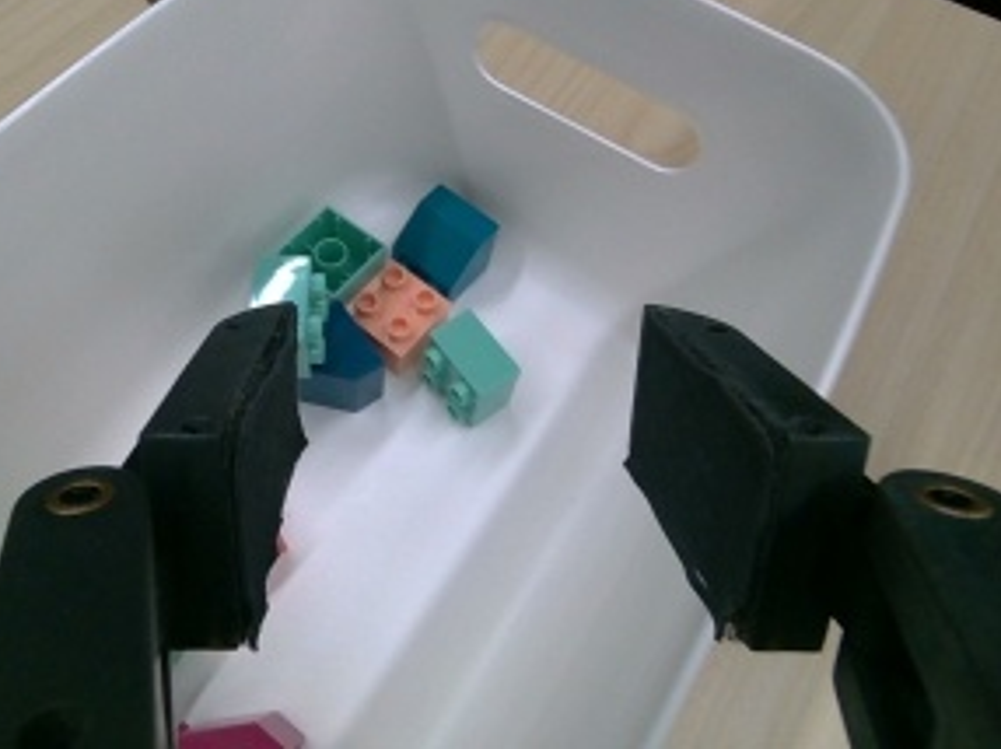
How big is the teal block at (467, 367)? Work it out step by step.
True size: about 3.6 cm
Opposite edges: (438, 327), (496, 406)
Apparent size = sqrt((496 - 438)^2 + (406 - 327)^2) = 98 px
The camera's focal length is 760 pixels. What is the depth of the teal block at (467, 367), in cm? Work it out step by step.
Distance from the camera = focal length * true size / apparent size = 760 * 3.6 / 98 = 27.9 cm
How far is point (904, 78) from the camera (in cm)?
40.0
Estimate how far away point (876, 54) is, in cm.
40.8
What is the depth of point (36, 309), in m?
0.217
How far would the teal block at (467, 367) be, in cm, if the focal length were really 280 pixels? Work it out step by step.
Distance from the camera = focal length * true size / apparent size = 280 * 3.6 / 98 = 10.3 cm
